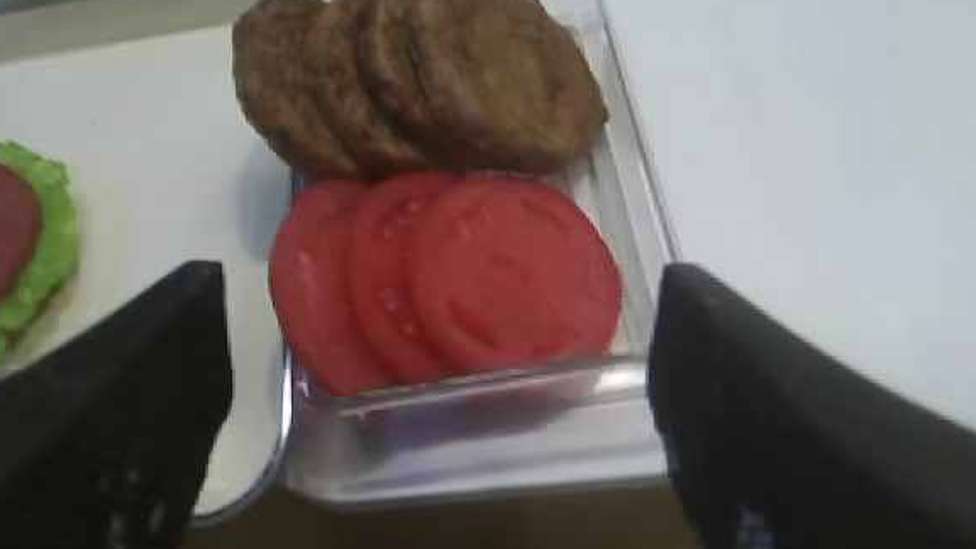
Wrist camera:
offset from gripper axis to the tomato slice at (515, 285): right by 2.8 centimetres / down by 8.6 centimetres
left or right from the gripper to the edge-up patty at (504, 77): right
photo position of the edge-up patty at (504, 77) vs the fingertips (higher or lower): higher
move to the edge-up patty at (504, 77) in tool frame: right by 2.6 centimetres / down by 2.4 centimetres / forward by 21.2 centimetres
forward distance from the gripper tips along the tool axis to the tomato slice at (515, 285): 15.6 centimetres
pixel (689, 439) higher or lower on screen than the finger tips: lower
